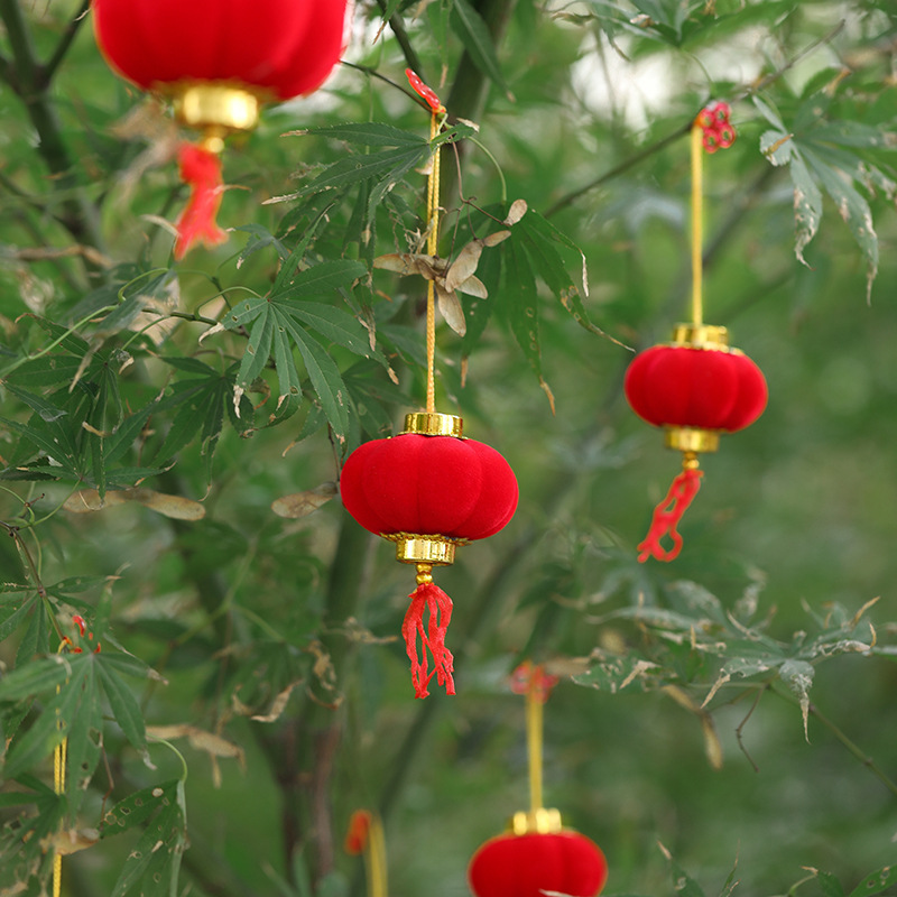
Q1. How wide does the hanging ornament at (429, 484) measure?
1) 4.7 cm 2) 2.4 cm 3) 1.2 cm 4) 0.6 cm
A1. 1

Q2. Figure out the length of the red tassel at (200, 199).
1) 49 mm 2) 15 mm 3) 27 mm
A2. 3

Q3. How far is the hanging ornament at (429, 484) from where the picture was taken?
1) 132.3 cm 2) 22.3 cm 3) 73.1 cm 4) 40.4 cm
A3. 4

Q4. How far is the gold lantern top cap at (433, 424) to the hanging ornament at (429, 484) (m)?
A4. 0.021 m.

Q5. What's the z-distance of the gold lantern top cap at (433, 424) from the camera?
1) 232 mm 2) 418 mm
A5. 2

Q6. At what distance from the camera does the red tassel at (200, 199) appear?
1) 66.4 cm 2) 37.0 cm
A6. 2

